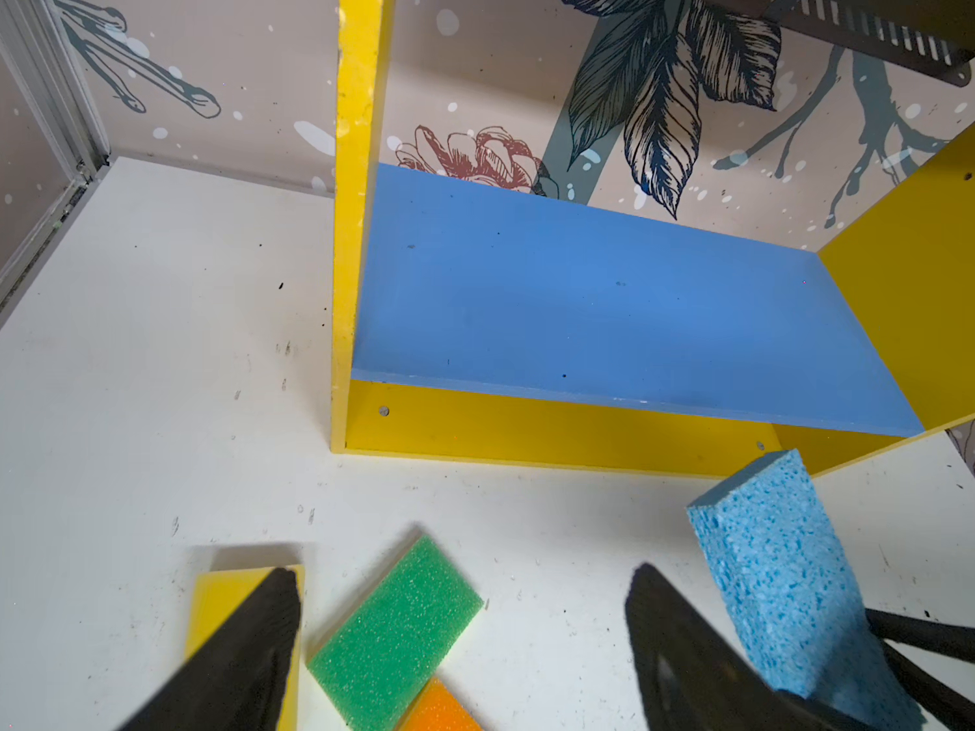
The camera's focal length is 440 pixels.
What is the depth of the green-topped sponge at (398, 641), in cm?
29.8
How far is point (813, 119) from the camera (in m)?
0.54
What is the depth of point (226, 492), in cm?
35.6
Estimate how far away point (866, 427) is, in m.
0.37
